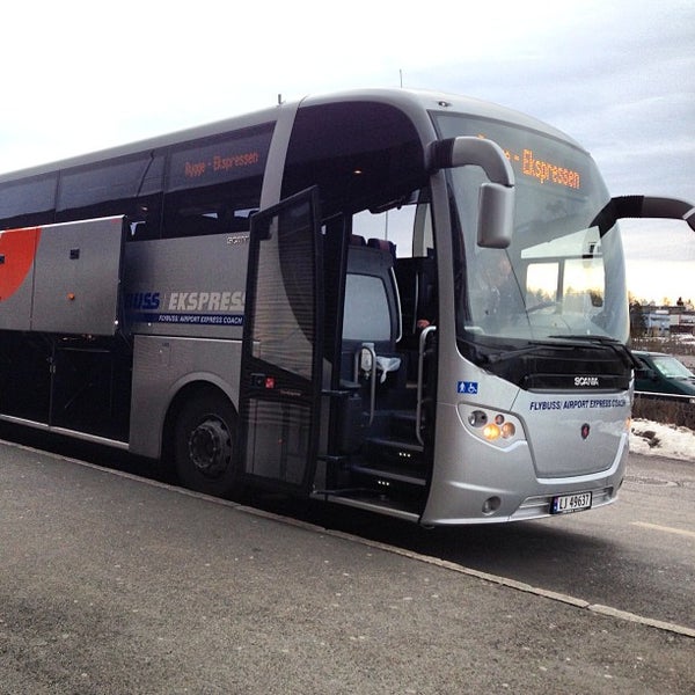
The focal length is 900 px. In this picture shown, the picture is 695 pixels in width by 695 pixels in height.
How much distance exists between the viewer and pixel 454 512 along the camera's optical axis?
6.09 meters

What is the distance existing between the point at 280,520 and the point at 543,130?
3.73m

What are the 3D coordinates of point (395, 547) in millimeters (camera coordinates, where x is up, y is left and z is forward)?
(-1451, -349, 6535)

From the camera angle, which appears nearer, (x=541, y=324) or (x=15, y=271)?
(x=541, y=324)

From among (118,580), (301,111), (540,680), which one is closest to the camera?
(540,680)

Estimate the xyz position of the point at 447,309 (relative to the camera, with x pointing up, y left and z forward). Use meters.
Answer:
(0.26, -0.69, 6.17)

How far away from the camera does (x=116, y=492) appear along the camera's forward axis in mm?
7652

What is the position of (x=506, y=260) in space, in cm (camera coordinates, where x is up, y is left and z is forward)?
(62, -112, 636)

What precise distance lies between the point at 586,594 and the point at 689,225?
10.4 ft

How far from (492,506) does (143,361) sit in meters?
4.11

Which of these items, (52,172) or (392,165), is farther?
(52,172)

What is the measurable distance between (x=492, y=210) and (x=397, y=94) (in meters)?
1.53

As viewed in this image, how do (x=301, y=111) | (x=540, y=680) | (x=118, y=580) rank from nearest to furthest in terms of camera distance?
1. (x=540, y=680)
2. (x=118, y=580)
3. (x=301, y=111)

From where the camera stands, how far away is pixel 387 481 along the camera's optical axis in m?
6.60

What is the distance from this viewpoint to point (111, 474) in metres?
8.51

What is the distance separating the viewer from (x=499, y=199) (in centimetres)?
566

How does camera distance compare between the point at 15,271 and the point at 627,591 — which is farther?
the point at 15,271

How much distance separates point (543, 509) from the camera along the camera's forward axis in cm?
645

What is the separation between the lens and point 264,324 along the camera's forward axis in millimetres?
7230

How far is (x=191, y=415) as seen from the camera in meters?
8.32

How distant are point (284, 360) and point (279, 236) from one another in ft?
3.25

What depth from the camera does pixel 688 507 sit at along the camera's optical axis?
913 cm

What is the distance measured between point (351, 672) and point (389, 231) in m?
3.92
